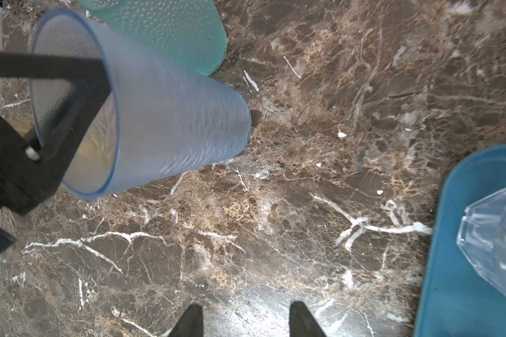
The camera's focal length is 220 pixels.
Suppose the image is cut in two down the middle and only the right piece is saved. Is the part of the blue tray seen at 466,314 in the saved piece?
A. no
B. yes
B. yes
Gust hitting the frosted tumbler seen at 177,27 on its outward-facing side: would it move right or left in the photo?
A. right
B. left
A. right
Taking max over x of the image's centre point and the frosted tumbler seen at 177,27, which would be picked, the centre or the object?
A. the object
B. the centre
B. the centre
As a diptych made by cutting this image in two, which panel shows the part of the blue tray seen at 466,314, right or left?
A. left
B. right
B. right
